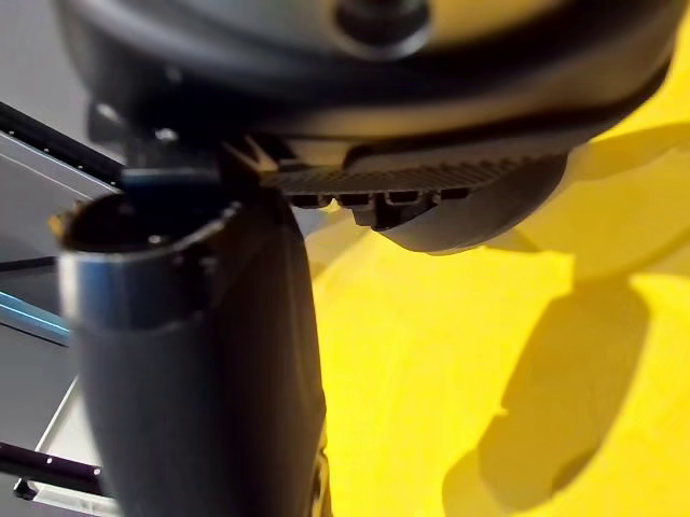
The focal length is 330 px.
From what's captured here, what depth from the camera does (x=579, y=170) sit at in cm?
14.1

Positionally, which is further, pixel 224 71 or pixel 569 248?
pixel 569 248

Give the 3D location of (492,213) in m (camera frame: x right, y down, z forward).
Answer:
(0.053, -0.020, 0.125)

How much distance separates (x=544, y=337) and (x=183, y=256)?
0.408ft

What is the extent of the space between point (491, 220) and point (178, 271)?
115mm

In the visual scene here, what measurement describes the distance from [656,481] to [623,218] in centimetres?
8.6

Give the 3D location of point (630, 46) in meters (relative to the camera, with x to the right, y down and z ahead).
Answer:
(0.038, -0.030, 0.044)

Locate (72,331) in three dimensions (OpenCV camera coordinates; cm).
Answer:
(-3.7, 0.8, 4.2)

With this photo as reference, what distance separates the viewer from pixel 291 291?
60mm

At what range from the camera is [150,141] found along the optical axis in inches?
1.98

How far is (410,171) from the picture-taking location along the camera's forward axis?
0.063 m

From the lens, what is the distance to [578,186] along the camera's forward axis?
0.138 m

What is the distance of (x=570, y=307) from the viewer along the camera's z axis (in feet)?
0.392

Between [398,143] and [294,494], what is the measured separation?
2.66 inches

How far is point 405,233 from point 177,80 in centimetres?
10.7

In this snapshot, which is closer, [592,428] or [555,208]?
[592,428]

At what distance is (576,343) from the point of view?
113 millimetres

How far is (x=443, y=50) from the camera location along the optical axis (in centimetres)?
4.3

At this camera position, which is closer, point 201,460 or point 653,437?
point 201,460

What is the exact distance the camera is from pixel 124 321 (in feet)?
0.133

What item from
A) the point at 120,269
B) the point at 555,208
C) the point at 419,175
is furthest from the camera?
the point at 555,208

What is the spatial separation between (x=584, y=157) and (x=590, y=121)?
0.109 meters

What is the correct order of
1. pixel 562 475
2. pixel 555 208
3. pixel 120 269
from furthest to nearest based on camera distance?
pixel 555 208, pixel 562 475, pixel 120 269
